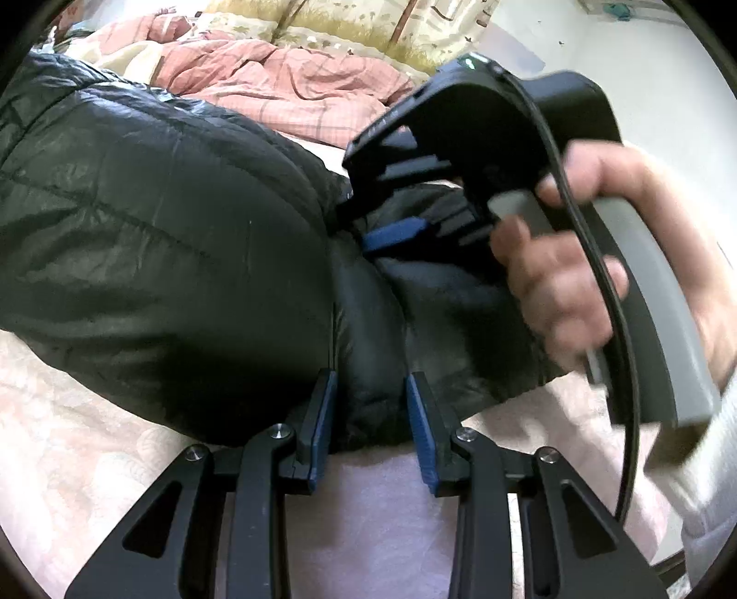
Q: What is the distance between the camera and the spot at pixel (x=472, y=138) (centimetres)?
A: 9.3
Q: distance the spot at pixel (x=540, y=291) and the spot at pixel (x=322, y=132)
Answer in centimetres.
A: 48.3
Q: Give the depth of the spot at pixel (x=382, y=126) relative to the camera. Answer in centimetres.
A: 10.9
Q: how much behind the spot at pixel (x=540, y=291) is the spot at pixel (x=322, y=132)
Answer in centimetres.
A: 34.2
